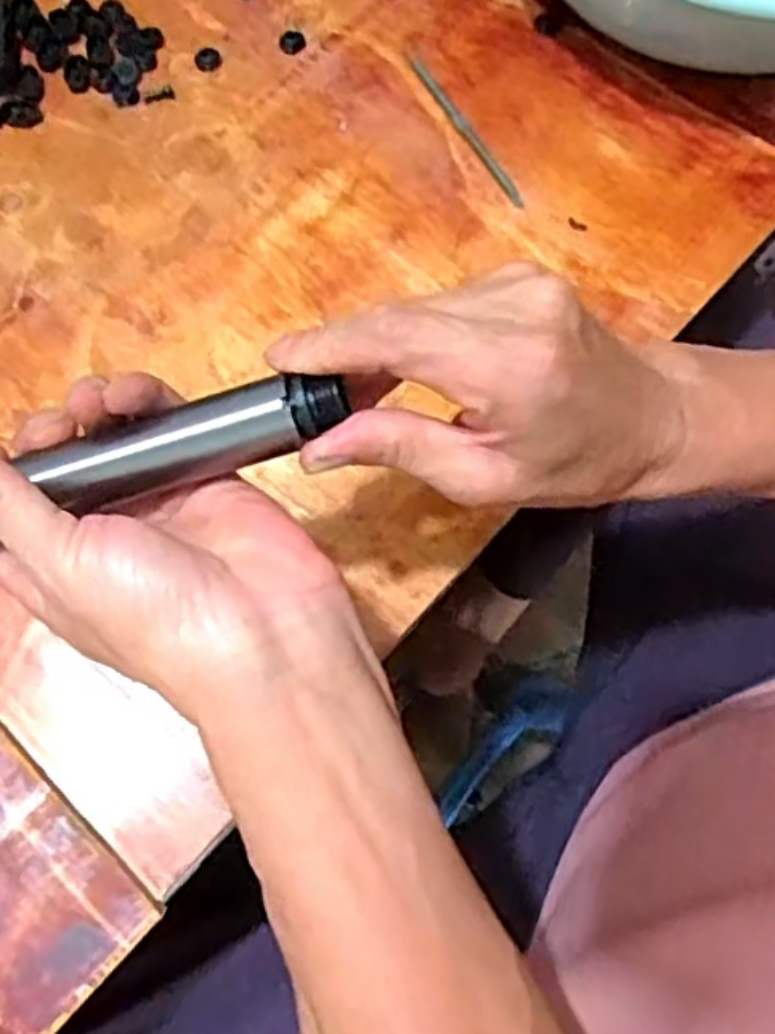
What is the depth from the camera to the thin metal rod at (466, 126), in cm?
49.0
